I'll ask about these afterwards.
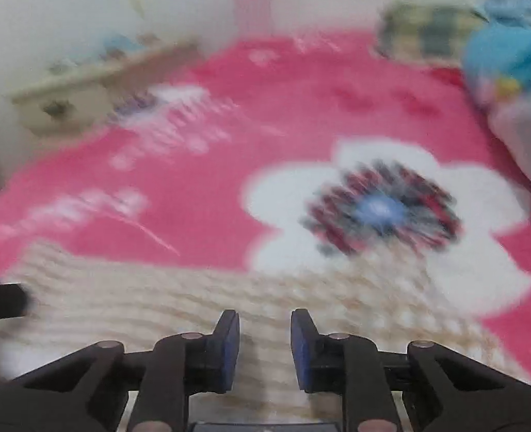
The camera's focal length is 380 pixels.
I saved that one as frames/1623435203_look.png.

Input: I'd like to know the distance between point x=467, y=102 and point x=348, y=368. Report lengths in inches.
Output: 18
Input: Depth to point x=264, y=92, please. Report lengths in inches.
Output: 23
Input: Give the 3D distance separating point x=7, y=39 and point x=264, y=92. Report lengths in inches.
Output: 41
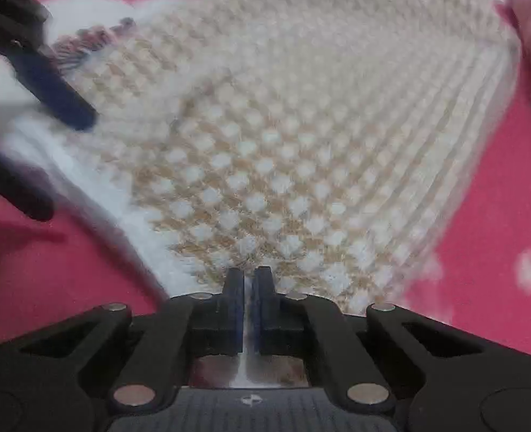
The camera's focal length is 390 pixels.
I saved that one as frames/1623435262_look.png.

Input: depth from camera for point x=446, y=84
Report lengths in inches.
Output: 11
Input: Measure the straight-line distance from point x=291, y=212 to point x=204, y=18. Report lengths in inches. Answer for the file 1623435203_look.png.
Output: 39
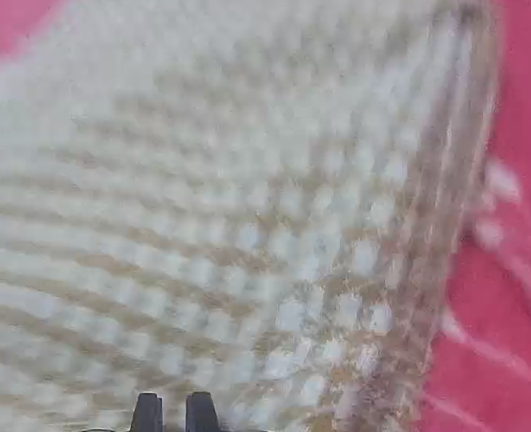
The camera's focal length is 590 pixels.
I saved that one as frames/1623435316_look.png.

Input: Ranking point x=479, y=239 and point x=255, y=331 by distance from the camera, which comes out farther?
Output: point x=479, y=239
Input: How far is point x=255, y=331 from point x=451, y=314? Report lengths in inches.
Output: 3
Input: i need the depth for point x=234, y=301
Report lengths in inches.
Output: 6
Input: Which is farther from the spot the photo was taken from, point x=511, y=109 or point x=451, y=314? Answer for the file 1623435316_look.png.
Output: point x=511, y=109
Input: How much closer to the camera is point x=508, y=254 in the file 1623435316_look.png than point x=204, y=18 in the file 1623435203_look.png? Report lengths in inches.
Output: 34
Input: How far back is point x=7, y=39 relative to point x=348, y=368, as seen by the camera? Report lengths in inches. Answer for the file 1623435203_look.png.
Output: 36
